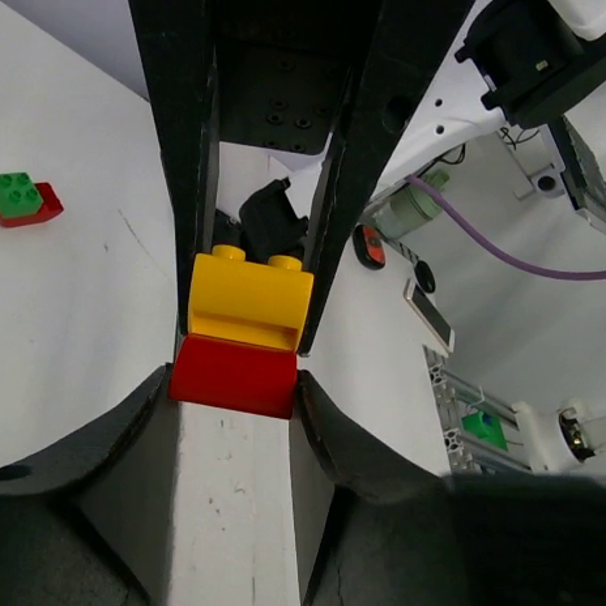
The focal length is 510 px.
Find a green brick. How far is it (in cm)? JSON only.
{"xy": [13, 192], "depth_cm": 42.4}
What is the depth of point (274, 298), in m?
0.135
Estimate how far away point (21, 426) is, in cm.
38.3
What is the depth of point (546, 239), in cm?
103.2
